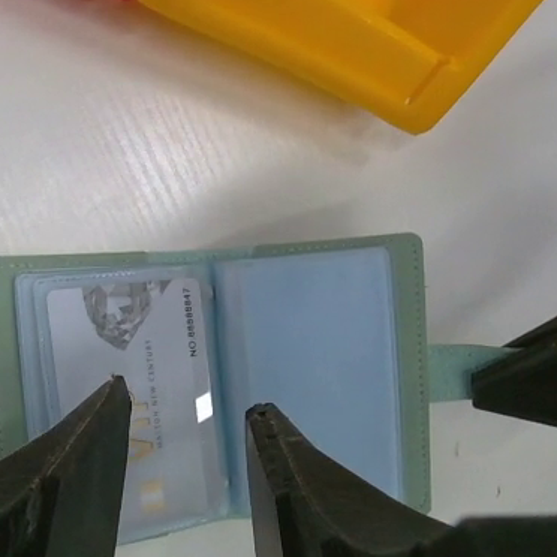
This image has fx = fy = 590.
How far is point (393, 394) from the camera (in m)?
0.205
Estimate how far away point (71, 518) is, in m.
0.090
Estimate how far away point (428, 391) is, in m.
0.207
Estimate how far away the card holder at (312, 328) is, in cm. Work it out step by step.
Real size ≈ 9.9 cm
Edge pixels: (198, 254), (213, 520)
Apparent size = √((213 - 198)² + (520 - 254)²) = 266 px
Distance from the camera = focal length · real size / apparent size = 590 · 9.9 / 266 = 22.0 cm
